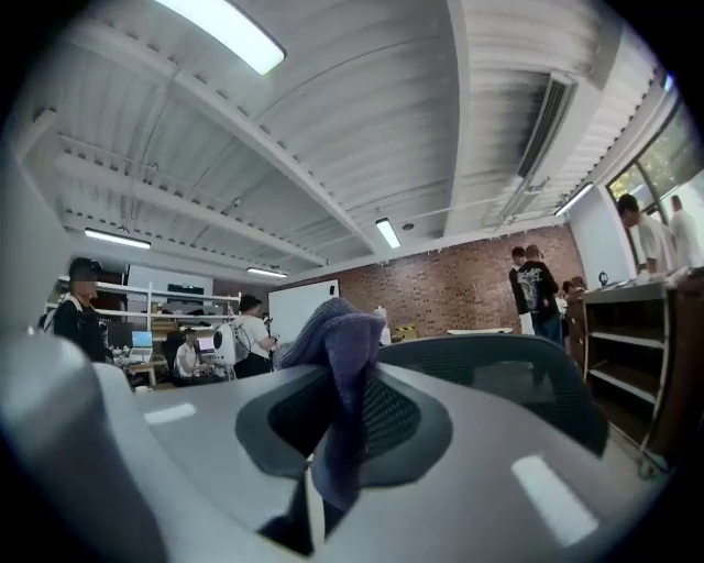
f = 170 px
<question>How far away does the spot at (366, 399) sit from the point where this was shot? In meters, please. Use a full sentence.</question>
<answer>The spot at (366, 399) sits 0.086 meters from the camera.</answer>
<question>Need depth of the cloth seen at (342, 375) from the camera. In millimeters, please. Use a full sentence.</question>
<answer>The cloth seen at (342, 375) lies at roughly 87 millimeters from the camera.</answer>
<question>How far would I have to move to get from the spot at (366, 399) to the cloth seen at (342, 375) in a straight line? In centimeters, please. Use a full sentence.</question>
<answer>In the real scene, the spot at (366, 399) and the cloth seen at (342, 375) are separated by 2.2 centimeters, point to point.</answer>
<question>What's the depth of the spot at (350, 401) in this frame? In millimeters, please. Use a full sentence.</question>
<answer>The spot at (350, 401) has a depth from the camera of 85 millimeters.</answer>
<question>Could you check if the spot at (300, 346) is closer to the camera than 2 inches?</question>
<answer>No</answer>
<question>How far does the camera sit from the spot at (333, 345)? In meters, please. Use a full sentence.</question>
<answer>The spot at (333, 345) sits 0.088 meters from the camera.</answer>
